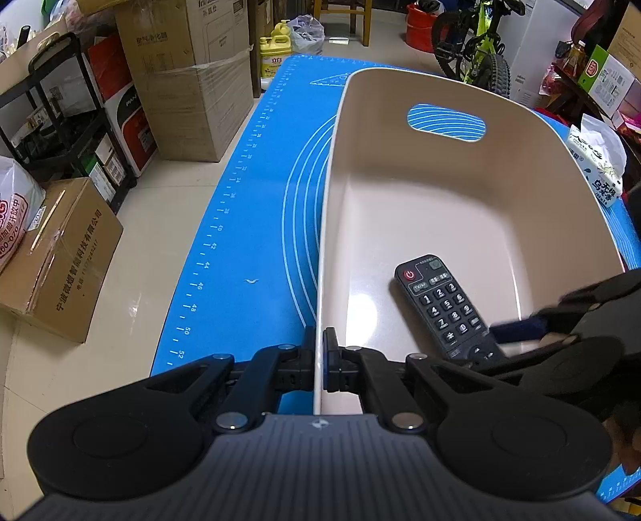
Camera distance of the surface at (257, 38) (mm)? 932 mm.
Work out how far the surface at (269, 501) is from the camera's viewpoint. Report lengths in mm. 36 mm.
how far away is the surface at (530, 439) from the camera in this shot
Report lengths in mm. 41 mm.
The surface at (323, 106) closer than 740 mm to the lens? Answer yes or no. Yes.
